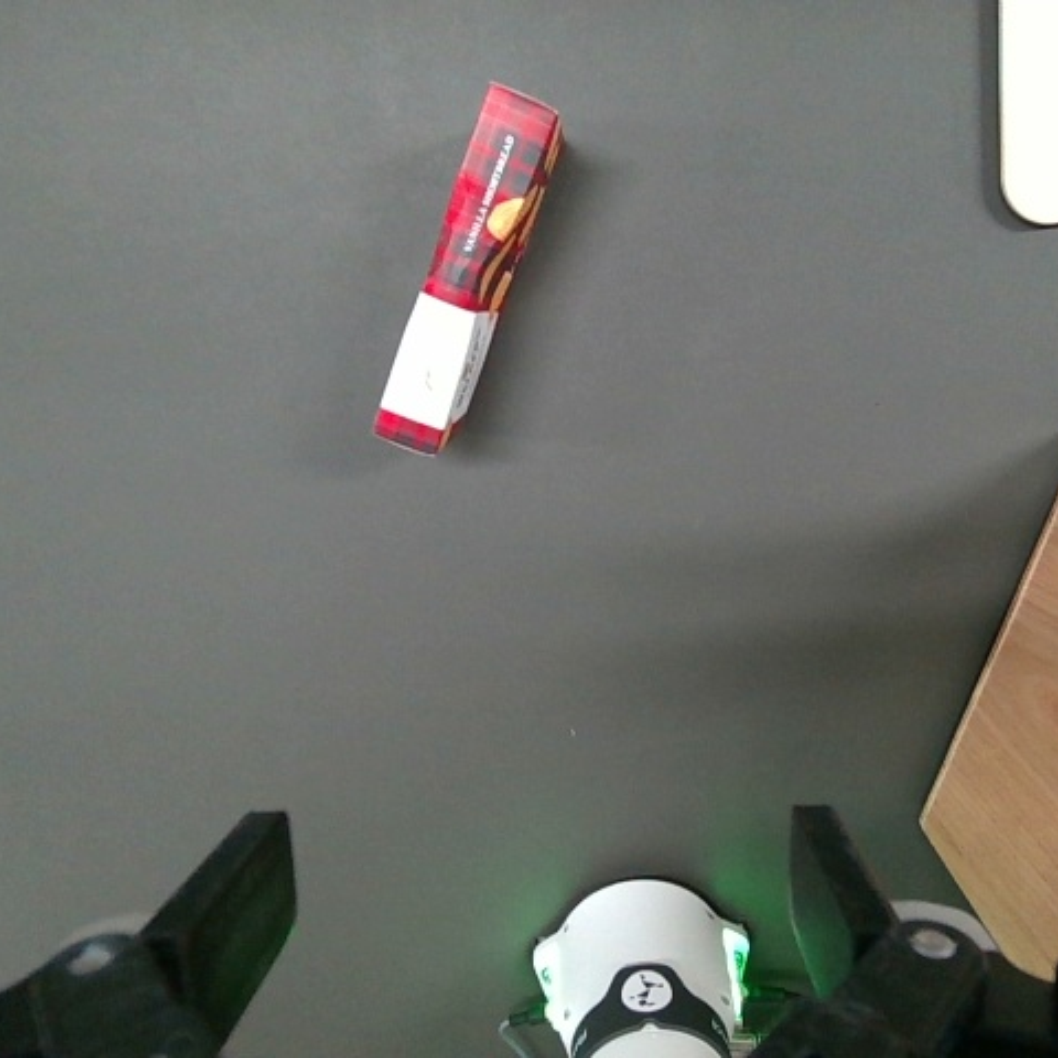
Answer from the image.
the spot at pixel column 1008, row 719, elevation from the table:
0.063 meters
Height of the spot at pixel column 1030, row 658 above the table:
0.059 meters
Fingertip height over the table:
0.469 meters
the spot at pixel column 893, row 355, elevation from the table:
0.000 meters
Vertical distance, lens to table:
0.611 meters
